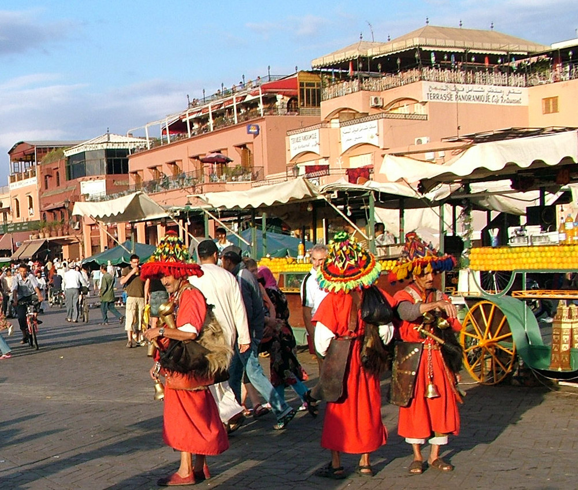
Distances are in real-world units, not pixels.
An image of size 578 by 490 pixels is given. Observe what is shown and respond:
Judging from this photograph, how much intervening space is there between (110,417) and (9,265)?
4408cm

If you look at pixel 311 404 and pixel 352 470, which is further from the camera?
pixel 311 404

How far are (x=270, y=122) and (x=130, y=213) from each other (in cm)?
2795

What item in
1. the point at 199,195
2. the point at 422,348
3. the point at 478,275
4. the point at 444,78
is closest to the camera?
the point at 422,348

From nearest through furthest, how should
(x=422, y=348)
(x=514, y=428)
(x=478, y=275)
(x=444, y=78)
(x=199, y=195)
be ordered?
1. (x=422, y=348)
2. (x=514, y=428)
3. (x=478, y=275)
4. (x=199, y=195)
5. (x=444, y=78)

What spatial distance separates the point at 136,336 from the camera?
15484 mm

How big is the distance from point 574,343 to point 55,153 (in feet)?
205

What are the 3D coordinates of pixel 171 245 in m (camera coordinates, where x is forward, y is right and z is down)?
(6.42, -0.88, 0.00)

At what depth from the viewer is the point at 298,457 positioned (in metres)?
6.76

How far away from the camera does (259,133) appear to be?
1690 inches

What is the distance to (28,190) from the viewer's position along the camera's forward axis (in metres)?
71.9

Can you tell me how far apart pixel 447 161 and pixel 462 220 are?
2.63 meters

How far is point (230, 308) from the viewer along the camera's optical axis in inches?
266

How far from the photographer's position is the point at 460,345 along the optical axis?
6402 mm

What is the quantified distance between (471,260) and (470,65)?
1253 inches

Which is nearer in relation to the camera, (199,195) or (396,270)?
(396,270)

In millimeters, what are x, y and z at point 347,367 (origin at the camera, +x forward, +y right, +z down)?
(5988, 411, 853)

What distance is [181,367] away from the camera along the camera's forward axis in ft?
19.2

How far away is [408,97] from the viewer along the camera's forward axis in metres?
36.9

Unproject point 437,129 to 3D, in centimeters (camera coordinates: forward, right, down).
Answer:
(3678, 640, -494)

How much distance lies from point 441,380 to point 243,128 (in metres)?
38.6

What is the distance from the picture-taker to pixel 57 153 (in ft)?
217

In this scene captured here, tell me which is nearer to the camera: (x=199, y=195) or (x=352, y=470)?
(x=352, y=470)
